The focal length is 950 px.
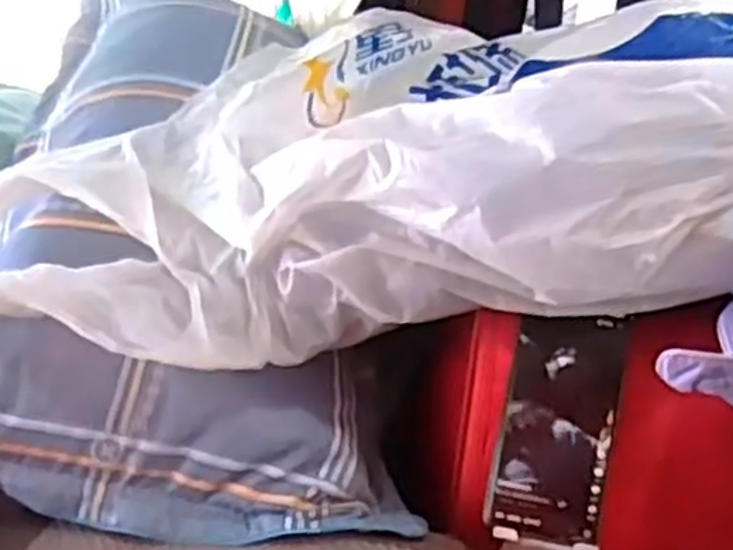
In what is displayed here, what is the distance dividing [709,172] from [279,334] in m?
0.28

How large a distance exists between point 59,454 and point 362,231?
252 millimetres

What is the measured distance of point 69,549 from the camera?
0.64m

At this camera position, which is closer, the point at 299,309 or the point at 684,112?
the point at 684,112

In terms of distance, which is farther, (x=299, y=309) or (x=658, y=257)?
(x=299, y=309)

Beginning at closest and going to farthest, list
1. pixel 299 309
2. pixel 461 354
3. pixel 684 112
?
1. pixel 684 112
2. pixel 299 309
3. pixel 461 354

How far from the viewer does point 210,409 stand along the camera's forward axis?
25.71 inches

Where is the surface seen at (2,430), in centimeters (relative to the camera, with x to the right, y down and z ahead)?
(-23.6, 10.1, 63.4)

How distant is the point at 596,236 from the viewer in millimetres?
522

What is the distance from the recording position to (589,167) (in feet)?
1.68

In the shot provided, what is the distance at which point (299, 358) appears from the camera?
24.96 inches

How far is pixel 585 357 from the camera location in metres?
0.62

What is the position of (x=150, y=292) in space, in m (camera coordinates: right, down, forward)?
(-0.142, 0.011, 0.636)

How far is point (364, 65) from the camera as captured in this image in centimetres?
81.4

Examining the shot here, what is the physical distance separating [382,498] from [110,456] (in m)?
0.20

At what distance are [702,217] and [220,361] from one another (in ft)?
1.01

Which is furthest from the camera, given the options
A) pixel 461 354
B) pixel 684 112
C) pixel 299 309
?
pixel 461 354

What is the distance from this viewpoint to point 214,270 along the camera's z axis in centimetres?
62.0

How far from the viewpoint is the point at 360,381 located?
807 millimetres

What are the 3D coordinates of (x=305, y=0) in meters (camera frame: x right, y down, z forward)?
(-0.063, -0.284, 0.986)

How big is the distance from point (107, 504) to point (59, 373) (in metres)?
0.10

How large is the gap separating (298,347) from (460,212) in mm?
157

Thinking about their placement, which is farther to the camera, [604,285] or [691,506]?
[691,506]
